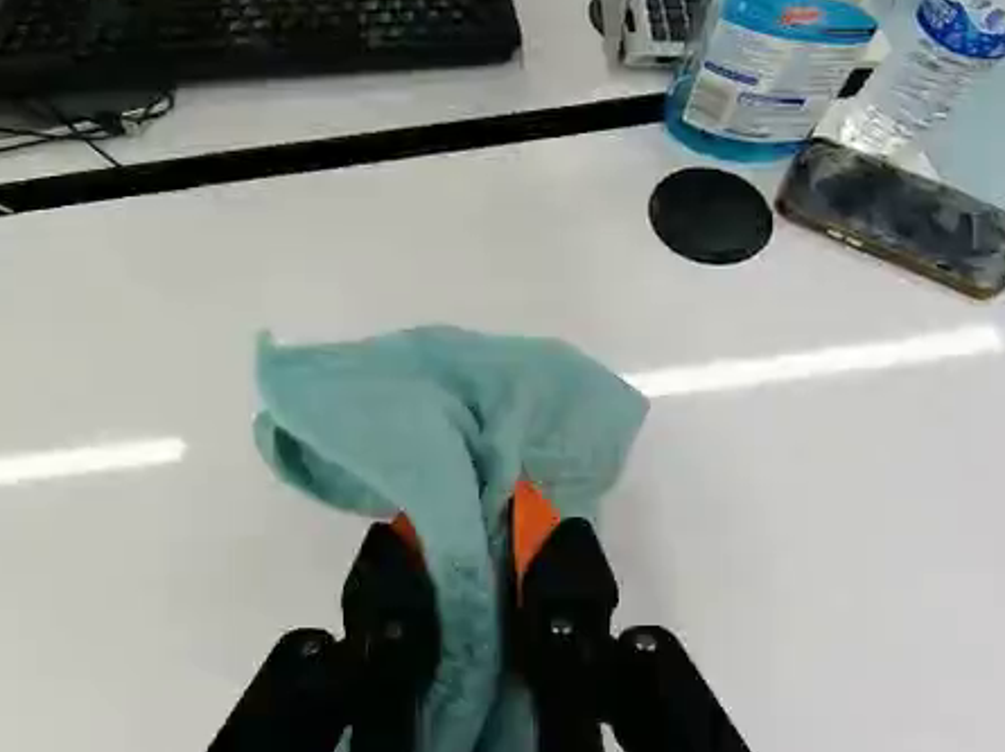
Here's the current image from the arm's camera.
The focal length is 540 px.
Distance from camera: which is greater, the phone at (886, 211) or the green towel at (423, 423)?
The phone.
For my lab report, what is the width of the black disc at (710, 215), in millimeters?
Roughly 89 millimeters.
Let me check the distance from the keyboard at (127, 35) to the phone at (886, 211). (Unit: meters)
Roughly 0.599 meters.
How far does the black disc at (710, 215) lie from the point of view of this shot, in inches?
Roughly 15.8 inches.
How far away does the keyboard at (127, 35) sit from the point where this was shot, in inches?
Roughly 16.7 inches.
